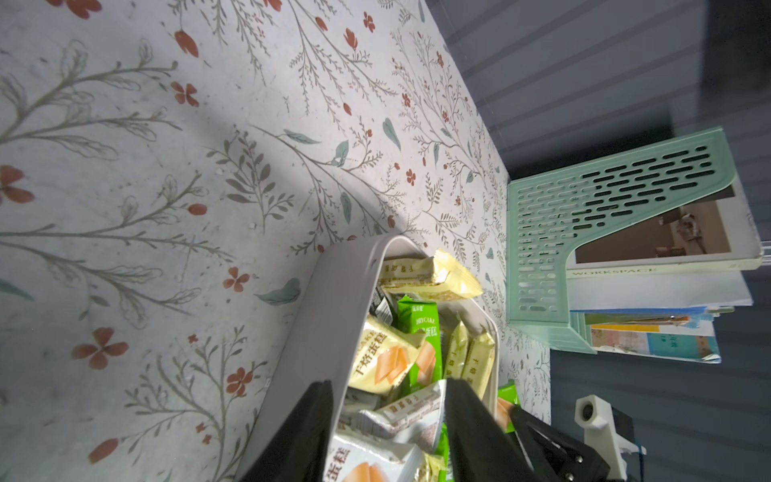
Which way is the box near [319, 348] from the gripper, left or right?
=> Easy: left.
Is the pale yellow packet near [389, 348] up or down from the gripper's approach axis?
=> The gripper should go down.
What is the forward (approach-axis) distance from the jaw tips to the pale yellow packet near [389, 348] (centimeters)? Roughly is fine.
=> Approx. 7 cm.
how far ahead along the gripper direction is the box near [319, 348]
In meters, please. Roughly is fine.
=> 0.04 m more.
